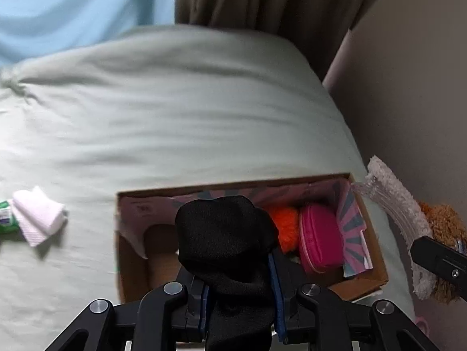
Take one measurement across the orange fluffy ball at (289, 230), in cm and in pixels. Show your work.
Actual size ≈ 6.4 cm
Edge pixels: (280, 205), (297, 249)
Size in pixels = √((297 − 280)² + (249 − 205)²) = 47 px
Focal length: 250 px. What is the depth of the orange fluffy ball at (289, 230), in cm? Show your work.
Distance = focal length × actual size ÷ size in pixels = 250 × 6.4 ÷ 47 = 34.0 cm
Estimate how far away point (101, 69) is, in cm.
44.4
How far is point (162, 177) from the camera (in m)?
0.382
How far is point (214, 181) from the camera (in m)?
0.395
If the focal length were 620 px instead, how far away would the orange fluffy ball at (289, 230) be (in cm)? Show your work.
Distance = focal length × actual size ÷ size in pixels = 620 × 6.4 ÷ 47 = 84.4 cm
